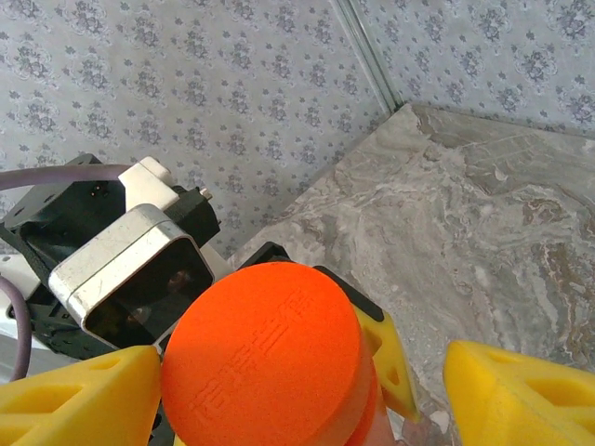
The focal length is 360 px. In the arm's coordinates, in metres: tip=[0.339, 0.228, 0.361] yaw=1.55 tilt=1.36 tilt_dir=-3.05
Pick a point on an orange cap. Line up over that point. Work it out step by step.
Orange cap: at (267, 362)
Going straight down, the gripper lands at: (302, 360)
Gap right in the picture: about -0.002 m
Gap up in the picture: about -0.007 m
Picture right, in the arm's axes = (cos(yaw), sin(yaw)) = (cos(1.55), sin(1.55)) = (0.021, 1.000)
Picture up, in the arm's axes = (-sin(yaw), cos(yaw)) = (-1.000, 0.021)
Move = gap right * picture right + gap up * picture up = -0.002 * (0.021, 1.000) + (-0.007) * (-1.000, 0.021) = (0.007, -0.002) m
Target = tip + move = (0.339, 0.228) + (0.007, -0.002) = (0.346, 0.226) m
Length of the move = sqrt(0.007^2 + (-0.002)^2) = 0.007 m
Lined up before moving (within 0.02 m)? 0.007 < 0.02, so yes
